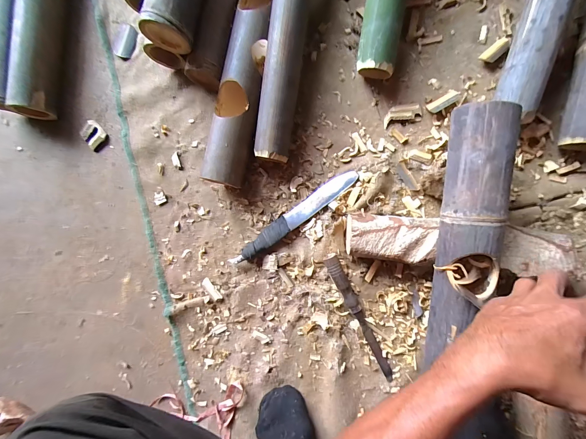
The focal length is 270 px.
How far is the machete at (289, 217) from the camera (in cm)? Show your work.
Edges: (232, 263), (356, 171)
Physical span ≈ 28.5 cm
Span in pixels = sqrt((356 - 232)^2 + (263 - 171)^2) = 154 px
Distance from the camera = focal length * physical span / span in pixels = 270 * 28.5 / 154 = 50.0 cm
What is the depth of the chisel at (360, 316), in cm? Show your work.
Edges: (328, 255), (391, 381)
Physical span ≈ 25.1 cm
Span in pixels = sqrt((391 - 328)^2 + (381 - 255)^2) = 141 px
Distance from the camera = focal length * physical span / span in pixels = 270 * 25.1 / 141 = 48.1 cm
